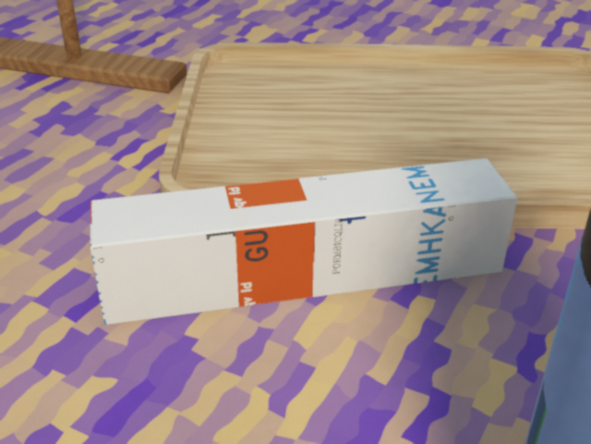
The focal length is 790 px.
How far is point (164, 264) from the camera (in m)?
0.347
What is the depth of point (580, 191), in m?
0.446
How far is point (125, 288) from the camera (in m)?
0.350
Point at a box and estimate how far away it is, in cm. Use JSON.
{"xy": [297, 238], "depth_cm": 35.3}
